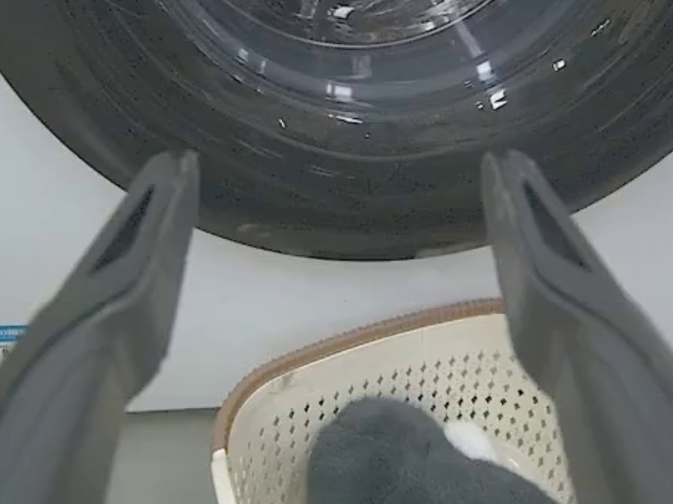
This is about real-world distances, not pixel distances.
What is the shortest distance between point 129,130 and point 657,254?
0.43 meters

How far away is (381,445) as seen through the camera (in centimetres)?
56.0

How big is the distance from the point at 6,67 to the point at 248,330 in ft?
0.94

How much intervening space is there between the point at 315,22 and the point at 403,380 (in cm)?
30.3

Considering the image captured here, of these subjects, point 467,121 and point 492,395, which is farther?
point 492,395

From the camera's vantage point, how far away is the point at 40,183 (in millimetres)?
494

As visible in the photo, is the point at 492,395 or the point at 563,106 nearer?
the point at 563,106

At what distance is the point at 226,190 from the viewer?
47.1 centimetres

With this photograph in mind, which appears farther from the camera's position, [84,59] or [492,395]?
[492,395]

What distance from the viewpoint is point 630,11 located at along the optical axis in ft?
1.39

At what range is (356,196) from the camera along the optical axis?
0.48m

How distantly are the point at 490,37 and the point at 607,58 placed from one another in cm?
8.2

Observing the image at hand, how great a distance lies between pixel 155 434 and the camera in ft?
2.25

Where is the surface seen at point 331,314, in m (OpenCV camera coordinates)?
(-0.004, 0.050, 0.600)

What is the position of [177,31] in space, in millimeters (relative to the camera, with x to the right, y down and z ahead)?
(-99, -136, 437)

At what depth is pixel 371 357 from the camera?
58.7 cm

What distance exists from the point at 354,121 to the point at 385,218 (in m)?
0.07

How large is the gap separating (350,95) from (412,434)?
0.854ft

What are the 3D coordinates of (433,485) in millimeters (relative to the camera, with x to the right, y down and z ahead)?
(67, 158, 523)

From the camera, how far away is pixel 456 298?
60.0 cm

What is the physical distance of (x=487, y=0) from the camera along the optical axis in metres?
0.47
